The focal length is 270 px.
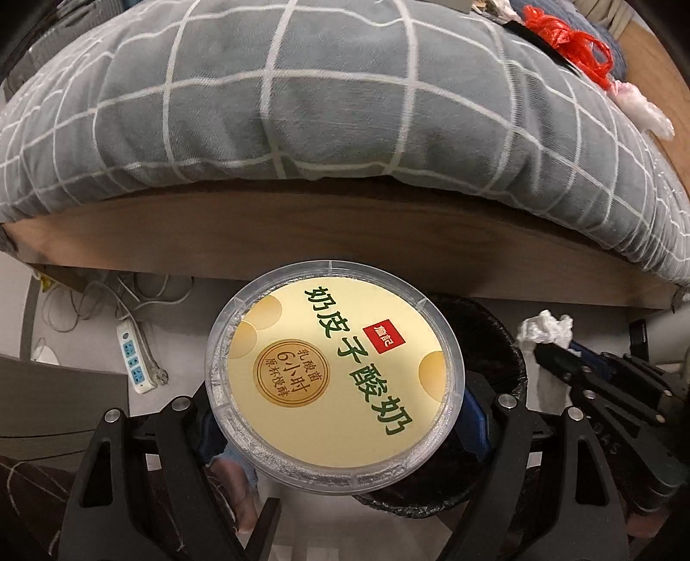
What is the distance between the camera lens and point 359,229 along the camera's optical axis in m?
0.180

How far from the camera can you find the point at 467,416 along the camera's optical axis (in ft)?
0.247

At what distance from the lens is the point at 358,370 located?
78 mm

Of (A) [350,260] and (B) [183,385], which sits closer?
(A) [350,260]

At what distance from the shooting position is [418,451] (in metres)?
0.062

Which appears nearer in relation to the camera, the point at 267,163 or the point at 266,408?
the point at 266,408

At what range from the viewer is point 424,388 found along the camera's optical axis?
7.5cm

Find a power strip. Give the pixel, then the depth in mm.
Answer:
[136, 360], 443 mm

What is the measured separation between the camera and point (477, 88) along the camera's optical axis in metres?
0.073

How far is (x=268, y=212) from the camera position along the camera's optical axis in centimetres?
16.2

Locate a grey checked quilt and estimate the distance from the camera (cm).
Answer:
(345, 108), 7.6 cm

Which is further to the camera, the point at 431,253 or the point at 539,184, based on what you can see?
the point at 431,253

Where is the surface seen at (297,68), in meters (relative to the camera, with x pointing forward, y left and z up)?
(0.068, 0.015, 0.074)

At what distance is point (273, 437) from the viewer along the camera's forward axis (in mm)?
62

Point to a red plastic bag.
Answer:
[573,39]

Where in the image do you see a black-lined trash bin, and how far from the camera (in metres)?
(496, 340), 0.312 metres

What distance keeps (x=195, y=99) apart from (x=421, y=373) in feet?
0.427

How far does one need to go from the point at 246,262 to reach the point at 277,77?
19.5cm

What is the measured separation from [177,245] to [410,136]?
0.715 feet

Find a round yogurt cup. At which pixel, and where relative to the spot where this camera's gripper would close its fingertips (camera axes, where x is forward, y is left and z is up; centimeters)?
(334, 376), offset (-5.4, 0.2, 0.7)

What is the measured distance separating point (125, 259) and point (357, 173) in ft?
1.002

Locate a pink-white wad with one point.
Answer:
(642,112)

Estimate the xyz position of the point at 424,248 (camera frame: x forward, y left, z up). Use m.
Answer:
(0.201, -0.064, 0.028)
